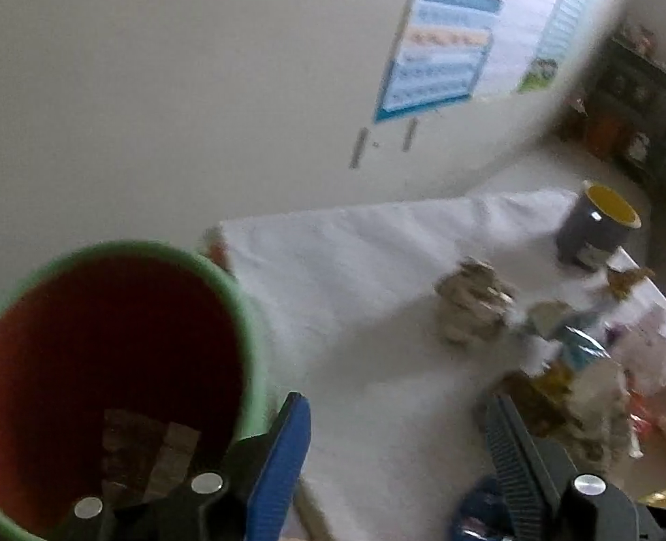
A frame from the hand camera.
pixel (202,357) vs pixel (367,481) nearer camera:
pixel (367,481)
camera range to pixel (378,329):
0.33 metres
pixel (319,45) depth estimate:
0.51 metres
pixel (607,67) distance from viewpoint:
1.91 metres
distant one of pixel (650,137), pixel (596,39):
pixel (650,137)
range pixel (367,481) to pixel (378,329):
0.13 metres
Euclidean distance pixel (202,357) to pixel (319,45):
0.43 metres
